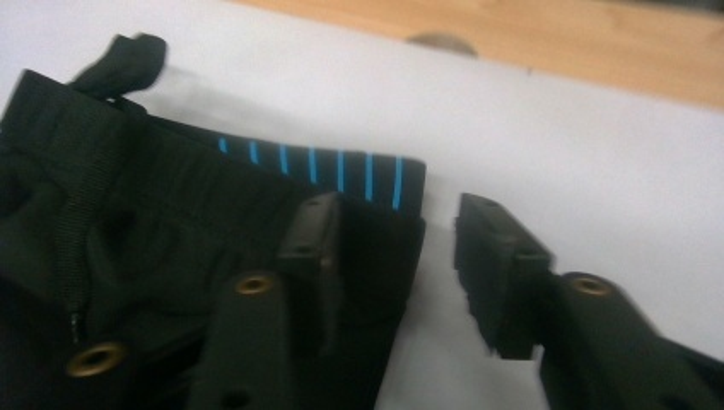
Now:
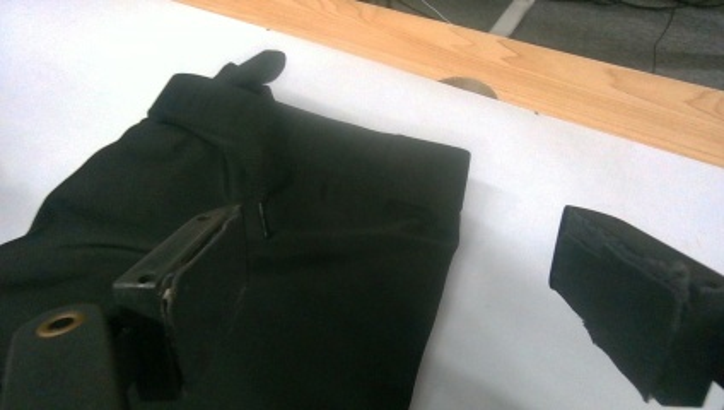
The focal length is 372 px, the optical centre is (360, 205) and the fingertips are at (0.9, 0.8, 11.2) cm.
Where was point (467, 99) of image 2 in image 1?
[438, 67]
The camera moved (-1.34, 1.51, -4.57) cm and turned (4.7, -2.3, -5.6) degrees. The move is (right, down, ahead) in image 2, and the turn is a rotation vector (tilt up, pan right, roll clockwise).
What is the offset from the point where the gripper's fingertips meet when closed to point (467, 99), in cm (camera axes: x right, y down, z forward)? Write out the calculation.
Match in image 1: (438, 67)
Lens distortion: small
Without the rotation = (438, 67) rotated by (-4.7, 2.3, 5.6) degrees = (463, 108)
Shift in y = 108 - 99 = 9 px, too small to triangulate
Depth ≈ 22.9 cm
Right of the camera = (x - centre x) · depth / focal length = (467 - 360) · 22.9 / 372 = 6.6 cm
Down from the camera = (y - centre y) · depth / focal length = (99 - 205) · 22.9 / 372 = -6.5 cm
From the fingertips = (right, down, depth) - fingertips = (6.6, -6.5, 22.9) - (0.9, 0.8, 11.2) = (5.7, -7.3, 11.7) cm
Would closing now pinch that exact spot? no
